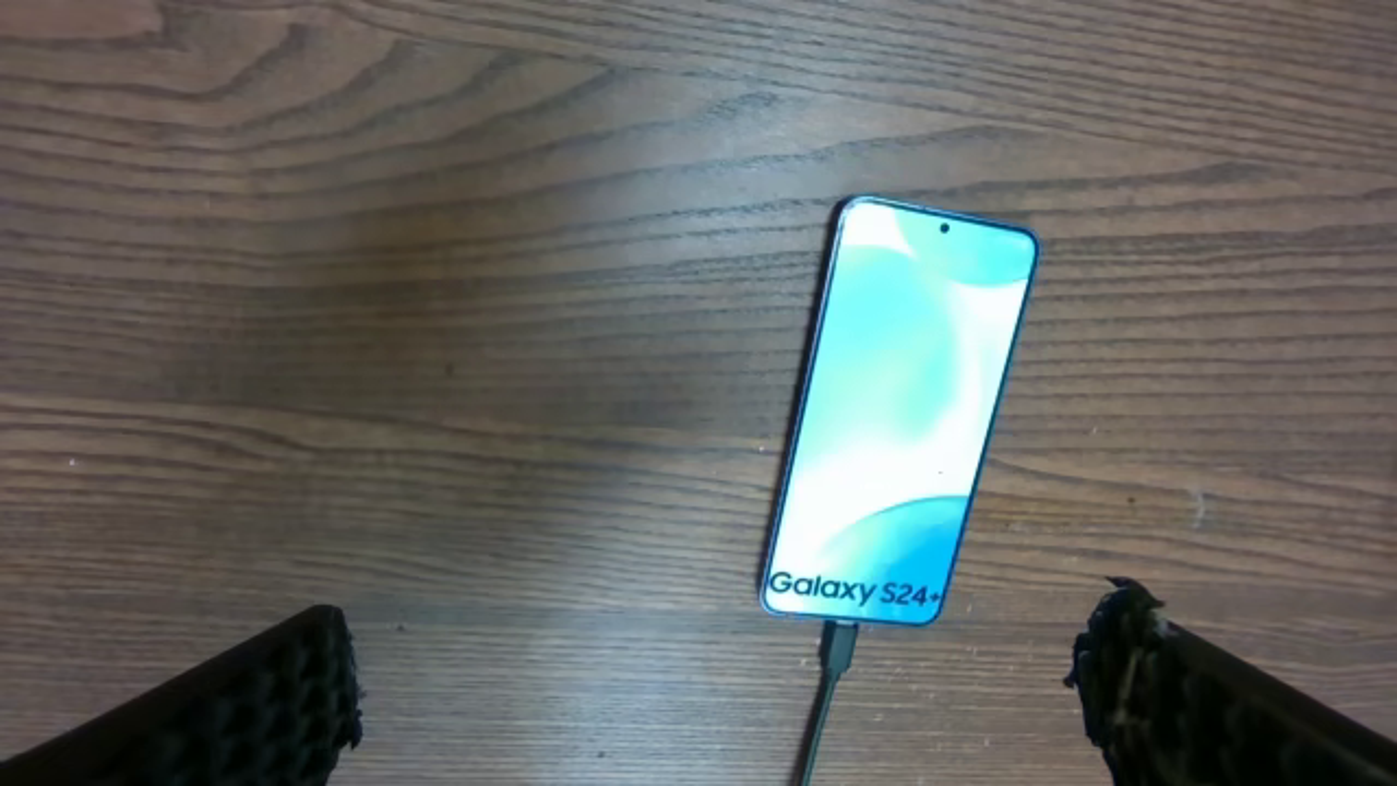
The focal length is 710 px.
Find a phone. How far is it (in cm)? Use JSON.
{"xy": [928, 269], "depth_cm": 24.7}
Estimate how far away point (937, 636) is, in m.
0.29
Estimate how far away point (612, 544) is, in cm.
26.6
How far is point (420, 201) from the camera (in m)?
0.23
